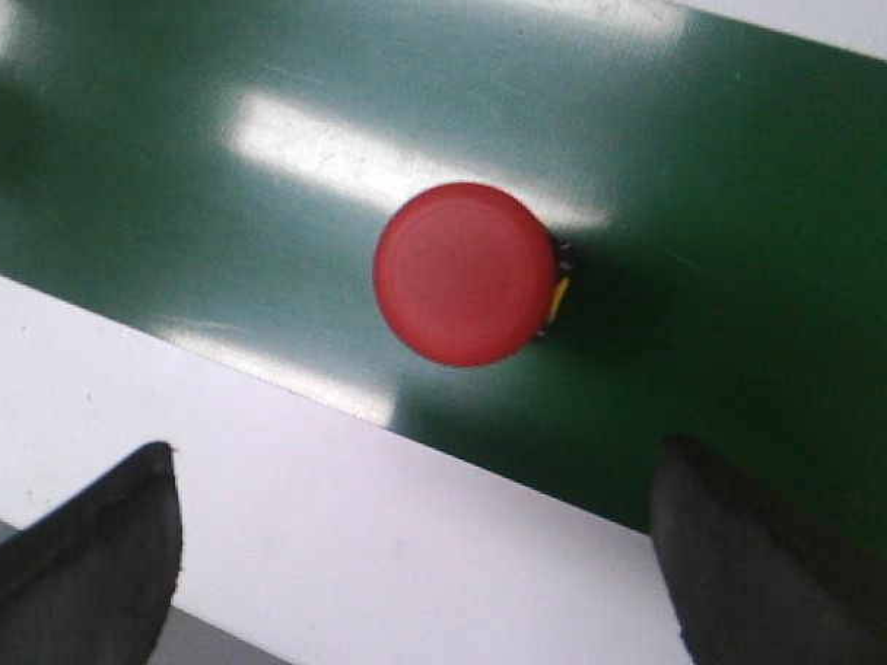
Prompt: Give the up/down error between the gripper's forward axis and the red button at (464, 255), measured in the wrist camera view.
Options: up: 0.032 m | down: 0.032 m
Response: up: 0.032 m

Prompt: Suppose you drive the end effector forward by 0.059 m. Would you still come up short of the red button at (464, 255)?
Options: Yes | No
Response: No

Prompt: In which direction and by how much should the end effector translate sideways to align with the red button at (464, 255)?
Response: Right: 0.006 m

